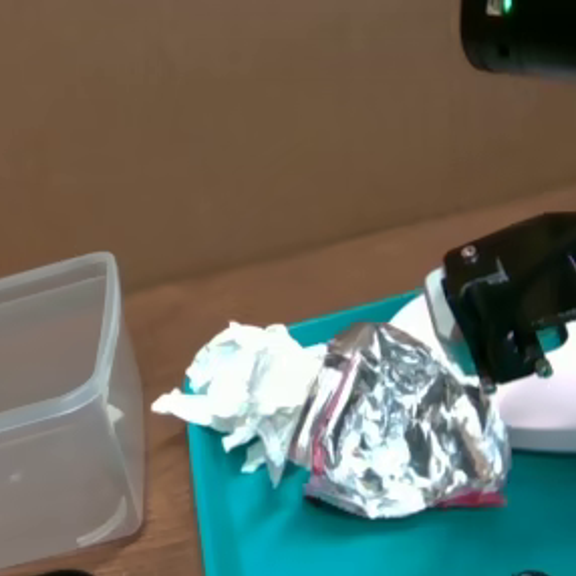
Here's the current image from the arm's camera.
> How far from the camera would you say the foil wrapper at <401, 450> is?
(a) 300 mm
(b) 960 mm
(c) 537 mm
(a) 300 mm
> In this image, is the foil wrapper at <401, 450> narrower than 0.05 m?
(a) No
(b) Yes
(a) No
